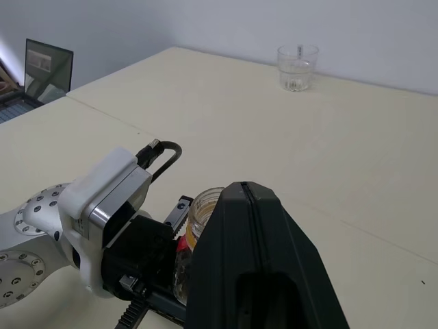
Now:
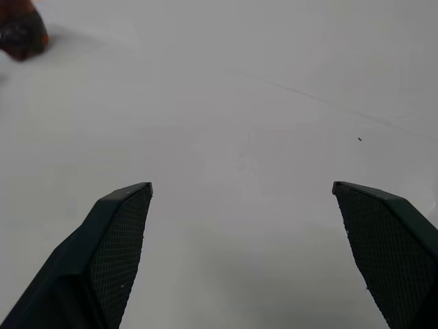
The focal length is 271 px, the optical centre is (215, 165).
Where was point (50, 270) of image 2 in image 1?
on the gripper
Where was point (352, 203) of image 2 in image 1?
on the gripper
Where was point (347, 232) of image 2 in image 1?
on the gripper
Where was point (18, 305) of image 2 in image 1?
on the gripper
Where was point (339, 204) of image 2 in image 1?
on the gripper
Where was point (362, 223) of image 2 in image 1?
on the gripper
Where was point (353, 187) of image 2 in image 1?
on the gripper
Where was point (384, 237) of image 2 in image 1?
on the gripper
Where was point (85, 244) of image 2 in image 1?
on the gripper
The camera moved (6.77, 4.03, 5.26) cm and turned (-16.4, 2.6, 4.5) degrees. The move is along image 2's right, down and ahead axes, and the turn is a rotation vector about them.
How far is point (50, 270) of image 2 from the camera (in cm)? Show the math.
Match in image 1: it moves with the camera, so can't triangulate
Depth by eye ≈ 5.7 cm
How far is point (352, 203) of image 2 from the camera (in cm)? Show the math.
Match in image 1: it moves with the camera, so can't triangulate
Depth by eye ≈ 8.9 cm
